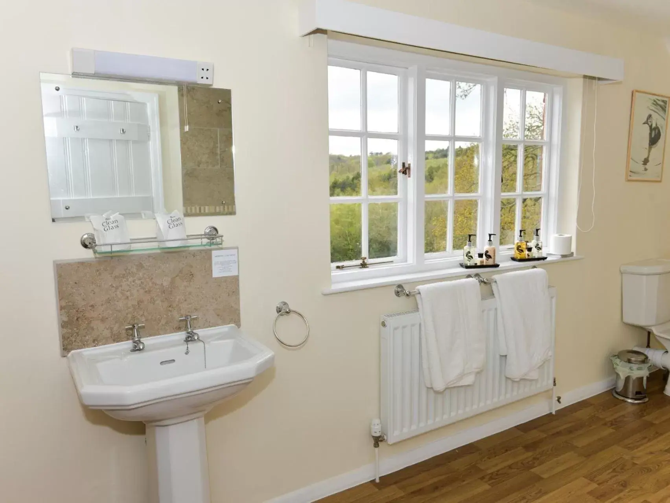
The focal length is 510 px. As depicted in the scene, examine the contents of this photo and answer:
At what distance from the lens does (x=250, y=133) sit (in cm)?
198

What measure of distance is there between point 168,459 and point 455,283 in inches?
58.4

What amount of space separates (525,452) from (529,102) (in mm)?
1982

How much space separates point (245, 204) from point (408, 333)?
3.24 feet

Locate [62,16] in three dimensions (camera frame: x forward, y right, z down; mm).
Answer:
(1621, -857, -740)

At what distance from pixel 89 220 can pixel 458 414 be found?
1.96 metres

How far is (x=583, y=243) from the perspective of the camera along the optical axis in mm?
3195

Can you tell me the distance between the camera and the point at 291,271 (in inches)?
84.1

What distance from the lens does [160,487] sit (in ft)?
5.65

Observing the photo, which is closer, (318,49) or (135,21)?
(135,21)

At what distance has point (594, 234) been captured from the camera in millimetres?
3244

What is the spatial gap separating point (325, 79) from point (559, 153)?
5.67 feet

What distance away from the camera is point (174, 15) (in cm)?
180

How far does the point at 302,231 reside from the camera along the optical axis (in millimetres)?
2152

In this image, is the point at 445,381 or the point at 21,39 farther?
the point at 445,381

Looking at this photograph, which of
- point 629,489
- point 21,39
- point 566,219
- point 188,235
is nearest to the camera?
point 21,39

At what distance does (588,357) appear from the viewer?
10.9 ft

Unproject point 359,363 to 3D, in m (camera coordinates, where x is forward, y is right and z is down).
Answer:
(2.38, 0.12, 0.52)

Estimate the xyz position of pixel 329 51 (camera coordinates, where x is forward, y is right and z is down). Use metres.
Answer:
(2.27, -0.02, -0.88)

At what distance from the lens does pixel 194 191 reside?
1888 mm

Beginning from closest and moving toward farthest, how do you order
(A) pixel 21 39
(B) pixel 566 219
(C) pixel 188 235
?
1. (A) pixel 21 39
2. (C) pixel 188 235
3. (B) pixel 566 219

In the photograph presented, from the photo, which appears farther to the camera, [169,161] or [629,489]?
[629,489]

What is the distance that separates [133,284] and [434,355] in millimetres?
1360
